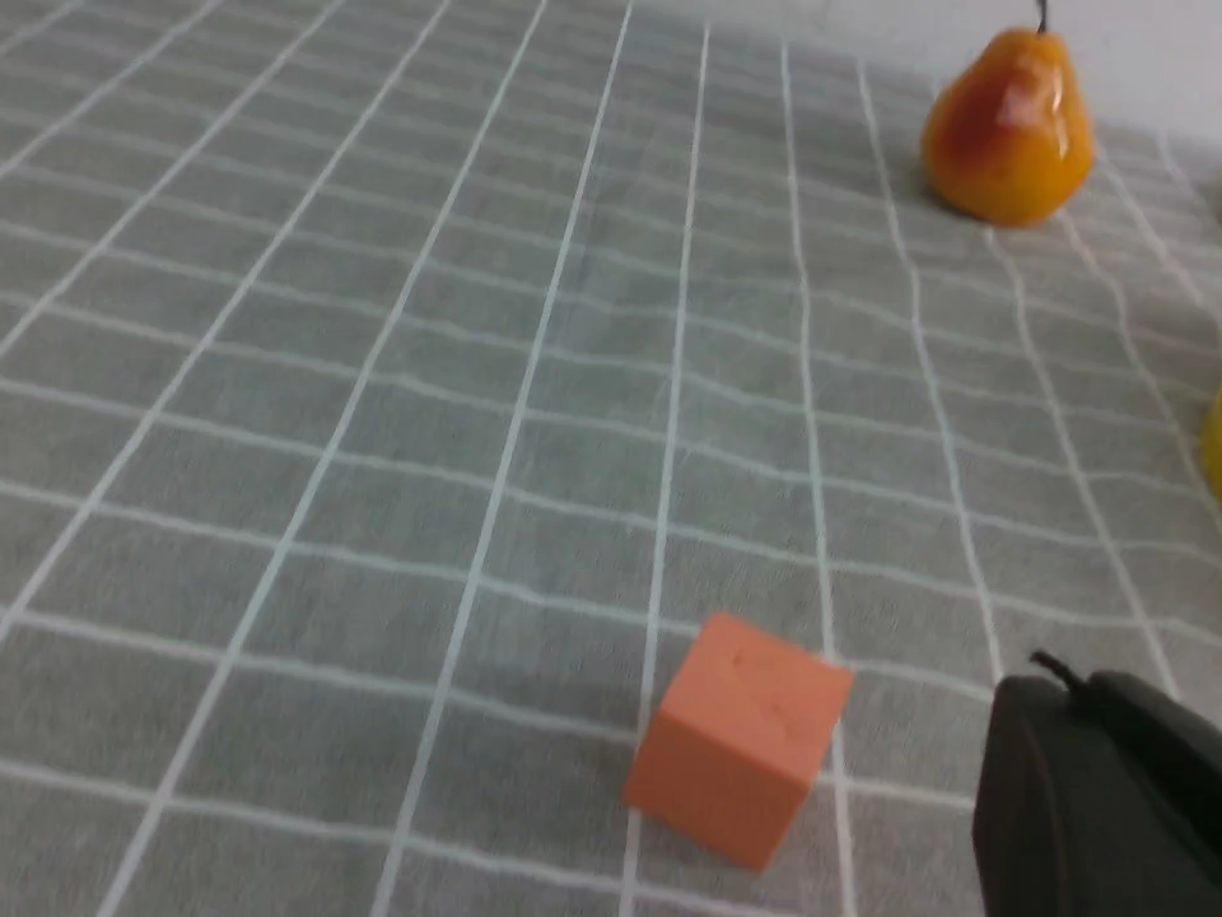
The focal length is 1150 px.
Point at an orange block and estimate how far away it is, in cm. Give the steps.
Location: (741, 740)
Endpoints: (689, 837), (787, 642)
Size in the image = √((787 − 689)² + (837 − 642)²) = 218 px
Physical size ≈ 4.9 cm
Depth = focal length × physical size ÷ size in the image = 1150 × 4.9 ÷ 218 = 25.8 cm
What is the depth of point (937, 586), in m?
0.35
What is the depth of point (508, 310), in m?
0.42
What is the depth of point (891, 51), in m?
0.75
